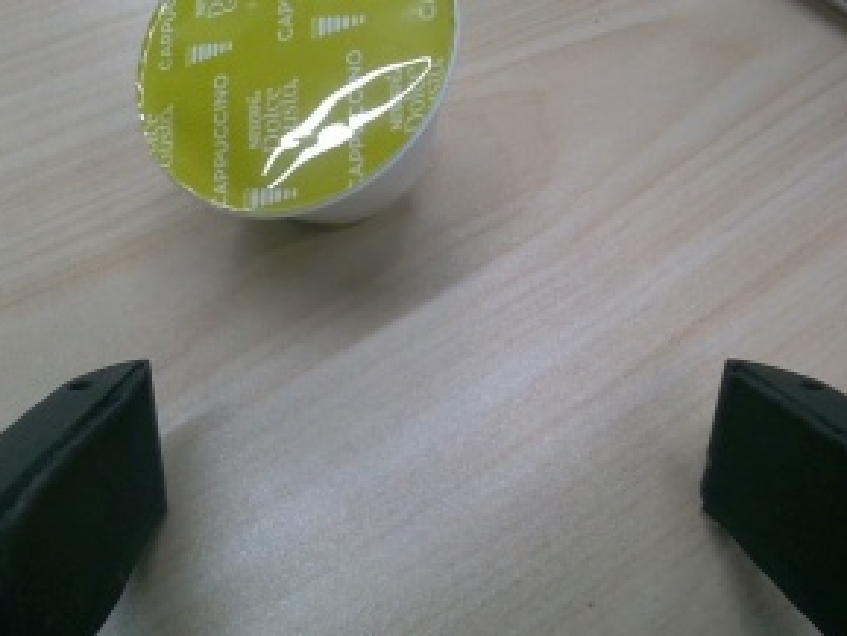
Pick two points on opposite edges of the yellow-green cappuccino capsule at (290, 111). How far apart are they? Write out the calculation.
Real size ≈ 4.9 cm
Edge pixels: (139, 111), (438, 111)
Size in the image = 438 - 139 = 299 px
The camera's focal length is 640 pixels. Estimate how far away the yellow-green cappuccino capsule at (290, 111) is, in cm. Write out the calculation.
Distance from the camera = focal length · real size / size in the image = 640 · 4.9 / 299 = 10.5 cm
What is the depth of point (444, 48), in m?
0.096
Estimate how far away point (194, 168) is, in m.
0.101
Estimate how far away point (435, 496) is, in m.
0.106
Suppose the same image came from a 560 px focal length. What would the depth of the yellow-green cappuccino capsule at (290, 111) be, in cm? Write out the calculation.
Distance from the camera = focal length · real size / size in the image = 560 · 4.9 / 299 = 9.2 cm
